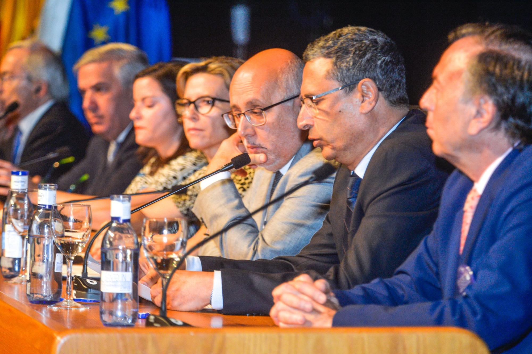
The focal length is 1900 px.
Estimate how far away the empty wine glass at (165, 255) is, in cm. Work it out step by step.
Endpoints: (163, 218), (163, 284)
Actual size ≈ 10.8 cm
Size in pixels = 284 - 218 = 66 px
Depth = focal length · actual size / size in pixels = 1900 · 10.8 / 66 = 310.9 cm
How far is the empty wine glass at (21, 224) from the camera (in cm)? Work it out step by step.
Endpoints: (21, 190), (13, 283)
Actual size ≈ 17.4 cm
Size in pixels = √((21 - 13)² + (283 - 190)²) = 93 px
Depth = focal length · actual size / size in pixels = 1900 · 17.4 / 93 = 355.5 cm
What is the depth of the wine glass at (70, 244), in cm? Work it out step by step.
Endpoints: (72, 203), (70, 309)
Actual size ≈ 18.1 cm
Size in pixels = √((72 - 70)² + (309 - 203)²) = 106 px
Depth = focal length · actual size / size in pixels = 1900 · 18.1 / 106 = 324.4 cm
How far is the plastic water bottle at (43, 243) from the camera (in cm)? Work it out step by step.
Endpoints: (46, 183), (44, 303)
Actual size ≈ 20.8 cm
Size in pixels = √((46 - 44)² + (303 - 183)²) = 120 px
Depth = focal length · actual size / size in pixels = 1900 · 20.8 / 120 = 329.3 cm
